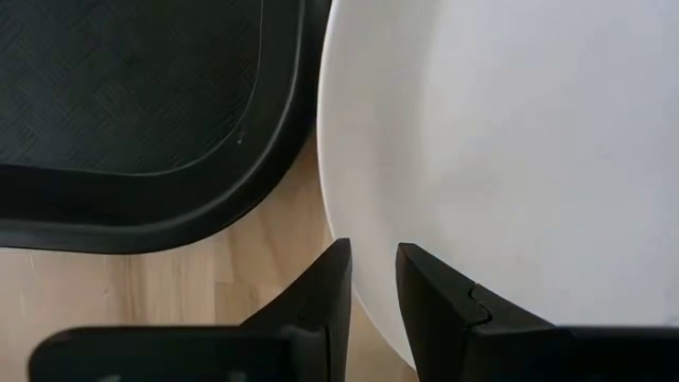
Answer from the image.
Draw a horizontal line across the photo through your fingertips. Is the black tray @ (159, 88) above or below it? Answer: In the photo, the black tray @ (159, 88) is above the fingertips.
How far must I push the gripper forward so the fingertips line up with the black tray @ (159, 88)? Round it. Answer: The black tray @ (159, 88): 3 cm.
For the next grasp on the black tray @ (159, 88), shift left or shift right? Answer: It's left for the black tray @ (159, 88).
